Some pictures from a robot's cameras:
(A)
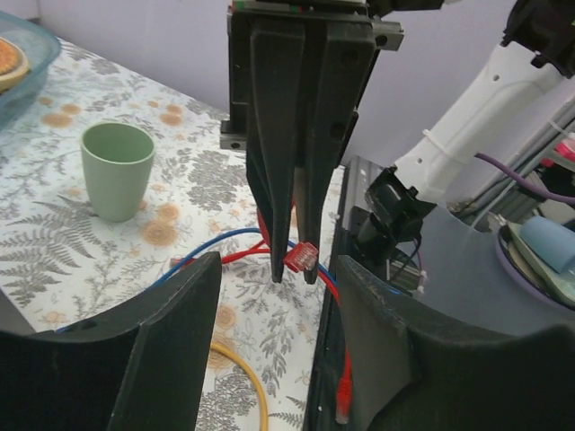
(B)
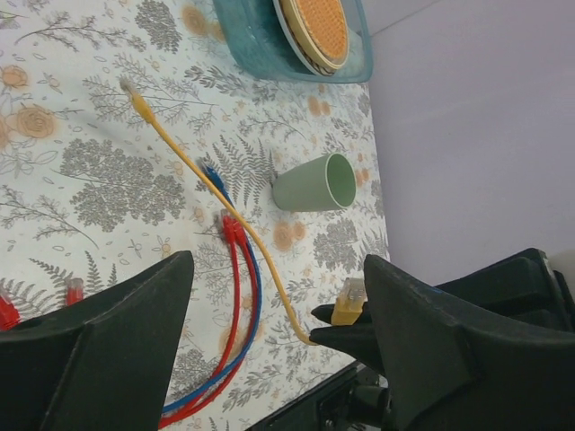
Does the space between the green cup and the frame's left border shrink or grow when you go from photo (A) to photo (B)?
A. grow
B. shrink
A
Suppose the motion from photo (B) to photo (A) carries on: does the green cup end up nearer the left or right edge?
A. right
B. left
B
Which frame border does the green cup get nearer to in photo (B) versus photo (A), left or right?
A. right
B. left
A
